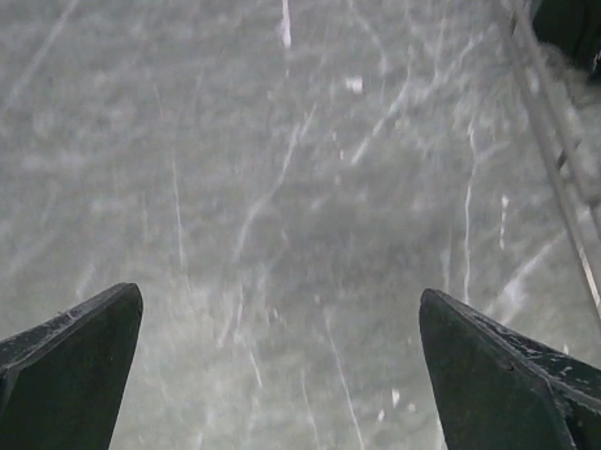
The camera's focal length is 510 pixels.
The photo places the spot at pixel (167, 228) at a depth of 33.7 cm.
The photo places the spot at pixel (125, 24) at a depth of 42.2 cm.
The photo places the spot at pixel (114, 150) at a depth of 36.7 cm.
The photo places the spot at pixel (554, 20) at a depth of 35.7 cm.
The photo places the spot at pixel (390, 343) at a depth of 29.7 cm.
